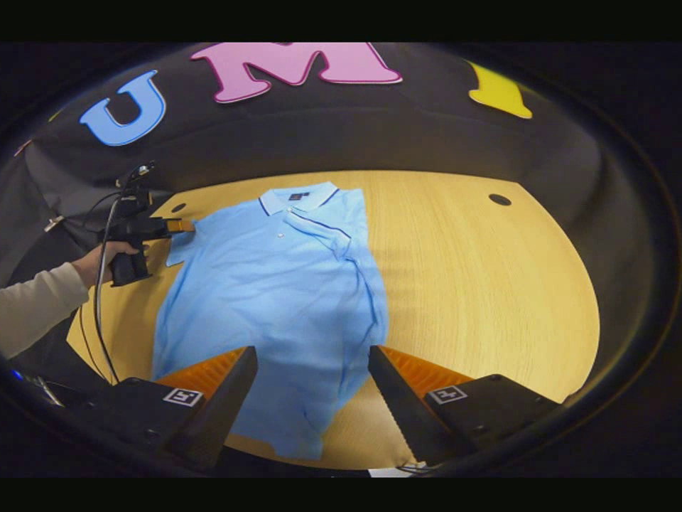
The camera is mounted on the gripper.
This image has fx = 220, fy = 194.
What is the distance between the spot at pixel column 278, row 192 and the spot at pixel column 158, row 304, measured point to point?
a. 8 inches
b. 15 inches
b
What's the distance to the spot at pixel column 205, row 272 from the camera position?
a. 12 inches
b. 54 inches
c. 20 inches
d. 33 inches
a
What distance separates the spot at pixel column 383, row 276 from the camera?
a. 7 inches
b. 12 inches
c. 18 inches
d. 29 inches
b
